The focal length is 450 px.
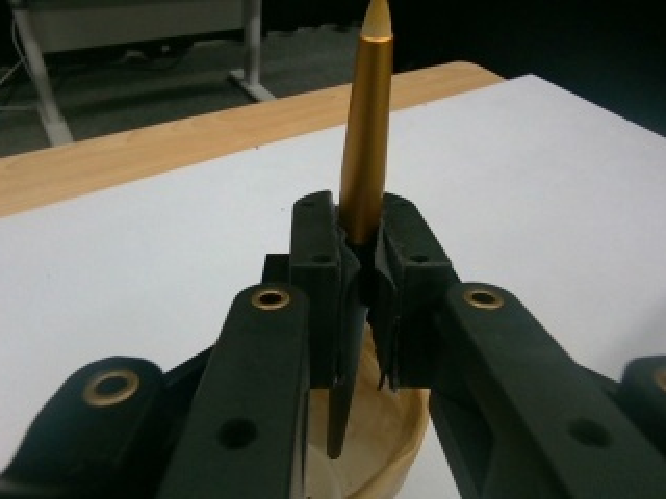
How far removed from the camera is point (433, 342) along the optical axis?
85mm

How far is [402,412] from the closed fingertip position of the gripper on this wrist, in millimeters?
53

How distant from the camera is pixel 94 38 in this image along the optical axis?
1.407 m

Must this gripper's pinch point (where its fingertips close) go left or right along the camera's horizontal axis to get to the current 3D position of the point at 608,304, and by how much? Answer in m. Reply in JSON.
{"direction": "right", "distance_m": 0.171}

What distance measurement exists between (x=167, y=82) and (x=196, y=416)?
2.008 metres

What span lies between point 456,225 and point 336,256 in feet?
0.868

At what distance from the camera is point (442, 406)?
0.268 ft

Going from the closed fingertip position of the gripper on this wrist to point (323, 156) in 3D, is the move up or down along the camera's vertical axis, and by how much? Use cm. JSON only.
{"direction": "up", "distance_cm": 8.3}

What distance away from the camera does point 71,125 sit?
4.852 feet

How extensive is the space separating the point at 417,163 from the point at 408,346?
12.58 inches

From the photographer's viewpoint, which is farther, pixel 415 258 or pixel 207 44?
pixel 207 44

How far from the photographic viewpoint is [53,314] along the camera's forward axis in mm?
230

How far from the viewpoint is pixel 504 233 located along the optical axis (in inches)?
13.14

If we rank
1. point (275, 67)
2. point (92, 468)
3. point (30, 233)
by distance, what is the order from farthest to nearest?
1. point (275, 67)
2. point (30, 233)
3. point (92, 468)

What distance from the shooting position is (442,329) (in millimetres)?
78

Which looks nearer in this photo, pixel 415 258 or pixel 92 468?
pixel 92 468

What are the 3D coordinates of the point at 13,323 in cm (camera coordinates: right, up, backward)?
(-16.3, -3.8, -22.3)

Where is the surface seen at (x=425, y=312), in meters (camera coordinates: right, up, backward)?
(0.017, -0.012, -0.085)

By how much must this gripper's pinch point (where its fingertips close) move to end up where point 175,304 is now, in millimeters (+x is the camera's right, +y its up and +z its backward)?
(-93, -24, -133)

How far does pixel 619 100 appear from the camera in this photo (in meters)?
0.841

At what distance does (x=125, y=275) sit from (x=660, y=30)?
0.925 m

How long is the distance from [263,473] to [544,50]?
1.129m

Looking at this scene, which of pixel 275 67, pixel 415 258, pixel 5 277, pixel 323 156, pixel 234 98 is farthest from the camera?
pixel 275 67

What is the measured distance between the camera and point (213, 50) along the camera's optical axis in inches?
82.42

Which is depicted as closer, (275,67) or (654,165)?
(654,165)

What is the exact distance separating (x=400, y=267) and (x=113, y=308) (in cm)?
20.4

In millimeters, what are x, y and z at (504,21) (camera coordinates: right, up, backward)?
(401, 533, -1061)
